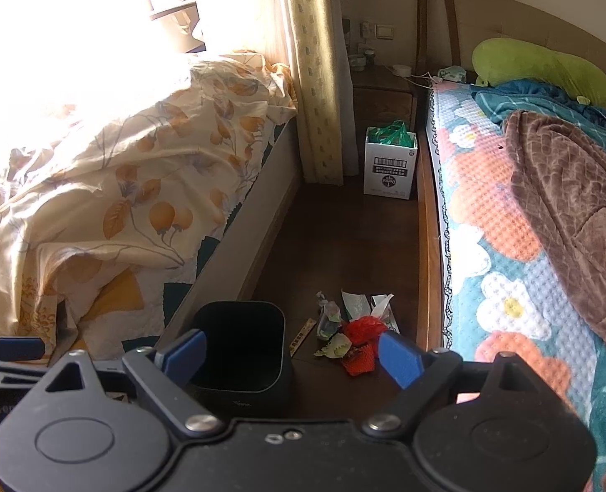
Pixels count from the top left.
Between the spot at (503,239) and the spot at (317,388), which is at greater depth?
spot at (317,388)
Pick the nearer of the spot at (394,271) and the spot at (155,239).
spot at (155,239)
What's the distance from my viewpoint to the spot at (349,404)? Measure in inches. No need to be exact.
27
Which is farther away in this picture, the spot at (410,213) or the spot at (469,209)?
spot at (410,213)
